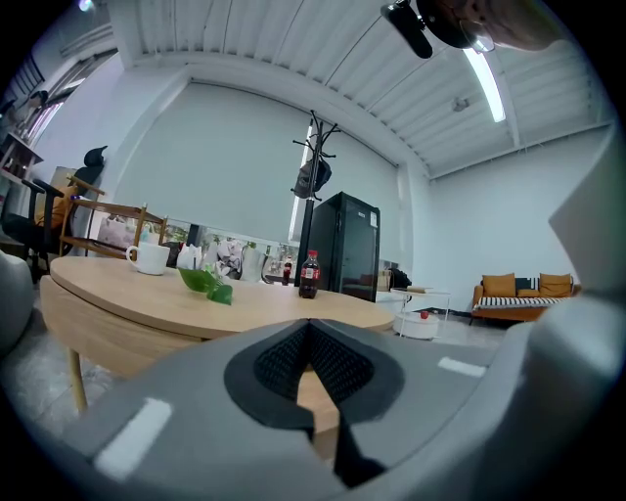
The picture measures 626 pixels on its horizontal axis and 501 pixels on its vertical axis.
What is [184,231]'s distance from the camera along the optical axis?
105.6 centimetres

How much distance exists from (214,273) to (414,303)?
268.6 centimetres

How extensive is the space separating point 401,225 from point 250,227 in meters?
2.24

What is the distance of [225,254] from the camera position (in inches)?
36.10

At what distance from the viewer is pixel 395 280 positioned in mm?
1750

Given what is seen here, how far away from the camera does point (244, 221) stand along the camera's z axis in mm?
1203

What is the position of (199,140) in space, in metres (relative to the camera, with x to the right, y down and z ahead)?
(-1.078, -1.047, 1.029)

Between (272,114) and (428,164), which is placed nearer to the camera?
(272,114)

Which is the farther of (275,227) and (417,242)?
(417,242)

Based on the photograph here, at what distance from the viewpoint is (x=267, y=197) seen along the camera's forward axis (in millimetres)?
1310

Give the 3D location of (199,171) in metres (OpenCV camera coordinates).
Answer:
(-0.990, -0.684, 1.038)

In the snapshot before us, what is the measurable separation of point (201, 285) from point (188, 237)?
1.04 metres

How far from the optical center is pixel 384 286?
5.573ft

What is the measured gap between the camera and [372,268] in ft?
3.16

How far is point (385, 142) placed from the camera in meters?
1.99

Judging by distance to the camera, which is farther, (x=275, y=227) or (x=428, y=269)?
(x=428, y=269)

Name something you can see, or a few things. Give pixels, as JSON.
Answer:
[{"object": "tabletop", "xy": [148, 304]}]

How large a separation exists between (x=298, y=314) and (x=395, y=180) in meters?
2.89
